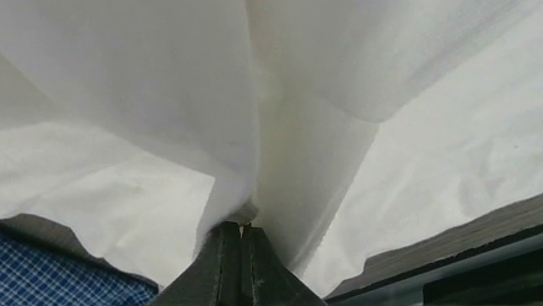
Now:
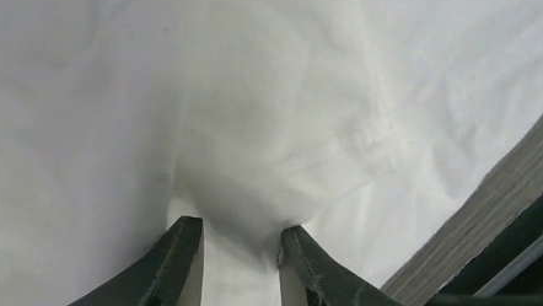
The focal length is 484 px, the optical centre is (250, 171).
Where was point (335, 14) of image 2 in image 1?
[414, 76]
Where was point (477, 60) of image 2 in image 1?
[524, 136]
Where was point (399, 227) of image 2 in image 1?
[414, 223]
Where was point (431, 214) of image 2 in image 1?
[444, 221]
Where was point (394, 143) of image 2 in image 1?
[431, 170]
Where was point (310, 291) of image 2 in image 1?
on the gripper
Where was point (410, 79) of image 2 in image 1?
[462, 133]
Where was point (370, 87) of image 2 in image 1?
[424, 131]
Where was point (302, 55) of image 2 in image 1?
[374, 98]
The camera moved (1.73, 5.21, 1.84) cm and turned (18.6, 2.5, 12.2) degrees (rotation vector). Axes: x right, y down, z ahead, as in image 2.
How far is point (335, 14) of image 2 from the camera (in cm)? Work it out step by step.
Match in image 1: (414, 76)
Lens distortion: small
Corrected for the turn = (414, 76) rotated by (-18.6, -2.5, -12.2) degrees = (381, 204)
Parallax in y = 204 − 14 = 190 px
Pixels from centre = 204 − 171 = 33 px
Depth = (focal length × move down − pixels from centre × move ahead) / parallax = (484 × 5.21 − 33 × 1.84) / 190 = (2521.64 − 60.72) / 190 = 2460.92 / 190 = 13.0 cm
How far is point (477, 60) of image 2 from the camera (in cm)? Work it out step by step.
Match in image 1: (524, 136)
Lens distortion: small
Corrected for the turn = (524, 136) rotated by (-18.6, -2.5, -12.2) degrees = (503, 238)
Parallax in y = 238 − 60 = 178 px
Pixels from centre = 238 − 171 = 67 px
Depth = (focal length × move down − pixels from centre × move ahead) / parallax = (484 × 5.21 − 67 × 1.84) / 178 = (2521.64 − 123.28) / 178 = 2398.36 / 178 = 13.5 cm
